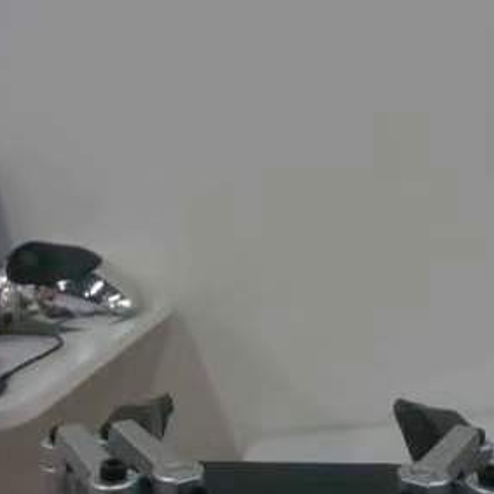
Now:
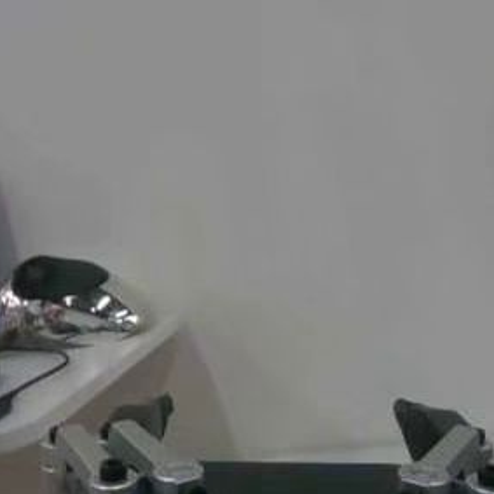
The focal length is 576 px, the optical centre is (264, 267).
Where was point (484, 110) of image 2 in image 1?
[470, 97]
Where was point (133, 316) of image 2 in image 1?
[126, 301]
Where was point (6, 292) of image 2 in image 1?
[0, 277]
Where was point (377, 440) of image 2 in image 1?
[367, 422]
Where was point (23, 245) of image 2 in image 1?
[17, 231]
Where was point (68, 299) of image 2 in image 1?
[62, 283]
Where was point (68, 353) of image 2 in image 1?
[62, 336]
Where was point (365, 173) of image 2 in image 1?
[353, 159]
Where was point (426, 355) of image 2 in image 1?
[413, 337]
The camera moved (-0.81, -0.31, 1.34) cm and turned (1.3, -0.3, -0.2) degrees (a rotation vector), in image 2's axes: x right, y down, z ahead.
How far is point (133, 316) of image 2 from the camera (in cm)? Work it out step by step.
Match in image 1: (126, 301)
Lens distortion: small
Without the rotation = (126, 301) rotated by (-1.3, 0.3, 0.2) degrees = (129, 314)
Shift in x = 129 − 133 = -4 px, too small to triangulate
Estimated depth ≈ 72.8 cm
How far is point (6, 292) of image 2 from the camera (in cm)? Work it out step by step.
Match in image 1: (0, 277)
Lens distortion: small
Without the rotation = (0, 277) rotated by (-1.3, 0.3, 0.2) degrees = (3, 289)
Shift in x = 3 − 6 = -3 px, too small to triangulate
Estimated depth ≈ 74.0 cm
